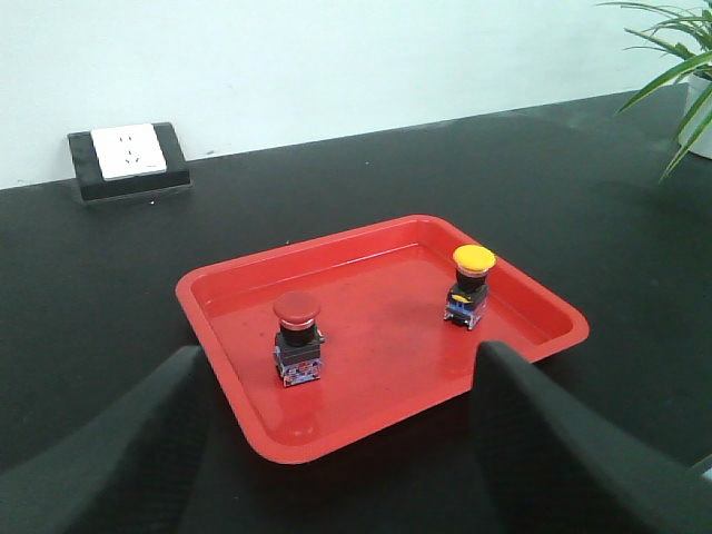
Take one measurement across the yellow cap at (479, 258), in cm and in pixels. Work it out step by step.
Real span ≈ 3.9 cm
Edge pixels: (453, 258), (495, 258)
Span in the image = 495 - 453 = 42 px
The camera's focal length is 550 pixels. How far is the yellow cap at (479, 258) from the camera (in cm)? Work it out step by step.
Depth = focal length * real span / span in the image = 550 * 3.9 / 42 = 51.1 cm
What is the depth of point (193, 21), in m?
0.796
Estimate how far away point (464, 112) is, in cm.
112.7
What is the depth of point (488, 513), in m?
0.378
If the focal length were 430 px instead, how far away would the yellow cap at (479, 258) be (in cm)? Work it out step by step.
Depth = focal length * real span / span in the image = 430 * 3.9 / 42 = 39.9 cm
